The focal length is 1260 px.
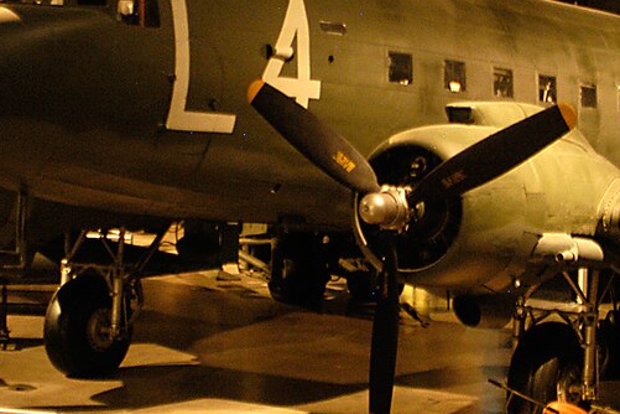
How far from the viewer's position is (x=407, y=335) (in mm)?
17409

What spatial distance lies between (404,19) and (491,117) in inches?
68.9

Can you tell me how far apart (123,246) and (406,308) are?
4.48 metres

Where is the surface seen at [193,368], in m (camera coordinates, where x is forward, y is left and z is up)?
(14.99, 1.36, -1.89)

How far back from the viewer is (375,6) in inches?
495

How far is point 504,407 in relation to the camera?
13.1 m

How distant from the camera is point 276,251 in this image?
1561 centimetres

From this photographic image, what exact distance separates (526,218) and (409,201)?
3.66ft

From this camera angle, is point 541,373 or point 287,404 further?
point 287,404

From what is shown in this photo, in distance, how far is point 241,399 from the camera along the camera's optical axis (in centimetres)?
1343

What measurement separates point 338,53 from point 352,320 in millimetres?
7547

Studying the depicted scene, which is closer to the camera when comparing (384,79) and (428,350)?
(384,79)

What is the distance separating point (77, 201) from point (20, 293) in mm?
9014

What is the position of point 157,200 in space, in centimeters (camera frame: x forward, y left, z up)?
(1202, 143, 7)

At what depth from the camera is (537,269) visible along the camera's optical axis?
10432 mm

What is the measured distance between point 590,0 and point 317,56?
1674cm

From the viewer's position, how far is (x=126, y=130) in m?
11.1

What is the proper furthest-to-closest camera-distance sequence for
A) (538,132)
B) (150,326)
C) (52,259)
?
(150,326) > (52,259) > (538,132)

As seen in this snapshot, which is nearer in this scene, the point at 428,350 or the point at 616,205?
the point at 616,205

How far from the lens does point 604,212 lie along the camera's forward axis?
10928mm

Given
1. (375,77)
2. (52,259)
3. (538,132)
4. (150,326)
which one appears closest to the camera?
(538,132)

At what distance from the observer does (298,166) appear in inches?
472

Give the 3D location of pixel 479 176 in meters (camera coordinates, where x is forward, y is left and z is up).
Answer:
(9.82, -1.33, 0.24)
